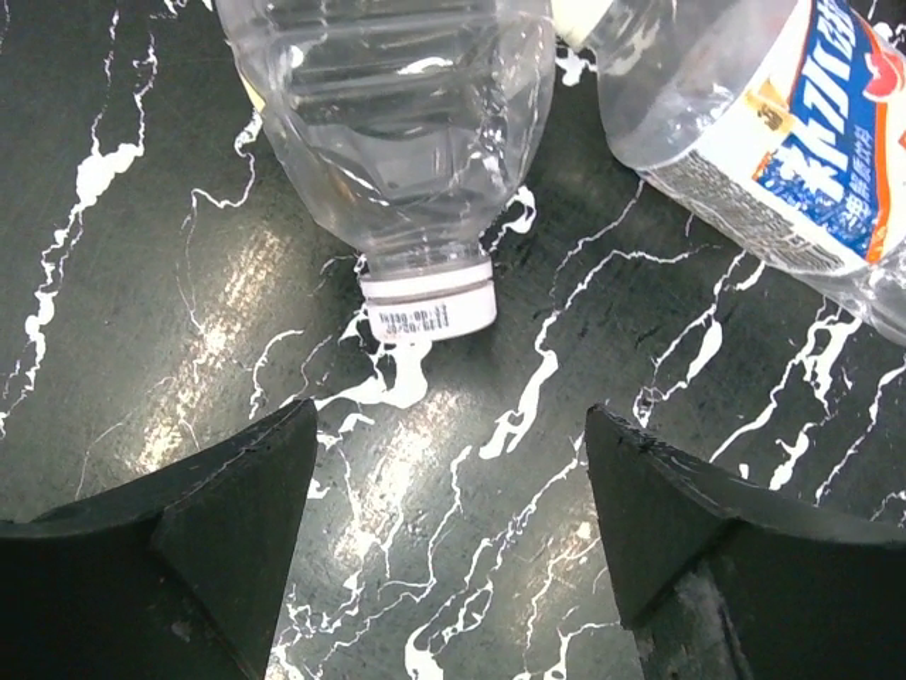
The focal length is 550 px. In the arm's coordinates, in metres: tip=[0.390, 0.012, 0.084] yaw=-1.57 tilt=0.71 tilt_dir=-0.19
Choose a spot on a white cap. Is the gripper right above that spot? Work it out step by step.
White cap: pixel (442, 305)
Where the gripper would land: (421, 364)
Offset right in the image ≈ 0.000 m
Offset up in the image ≈ 0.029 m
Image right, in the arm's axes = (cos(yaw), sin(yaw)) = (cos(-1.57), sin(-1.57)) = (0.001, -1.000)
Image up, in the arm's axes = (-sin(yaw), cos(yaw)) = (1.000, 0.001)
Move = offset right × image right + offset up × image up = 0.000 × (0.001, -1.000) + 0.029 × (1.000, 0.001) = (0.029, 0.000) m
New position = tip + move = (0.390, 0.012) + (0.029, 0.000) = (0.419, 0.012) m
Length of the move = √(0.029² + 0.000²) = 0.029 m
Lined up (within 0.02 m)? 0.029 ≥ 0.02, so no
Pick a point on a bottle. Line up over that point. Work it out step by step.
Bottle: pixel (759, 109)
Where the gripper would land: (421, 364)
Offset right in the image ≈ 0.087 m
Offset up in the image ≈ 0.084 m
Image right, in the arm's axes = (cos(yaw), sin(yaw)) = (cos(-1.57), sin(-1.57)) = (0.001, -1.000)
Image up, in the arm's axes = (-sin(yaw), cos(yaw)) = (1.000, 0.001)
Move = offset right × image right + offset up × image up = 0.087 × (0.001, -1.000) + 0.084 × (1.000, 0.001) = (0.084, -0.087) m
New position = tip + move = (0.390, 0.012) + (0.084, -0.087) = (0.474, -0.075) m
Length of the move = √(0.084² + (-0.087)²) = 0.121 m
Already lined up (within 0.02 m)? 0.121 ≥ 0.02, so no
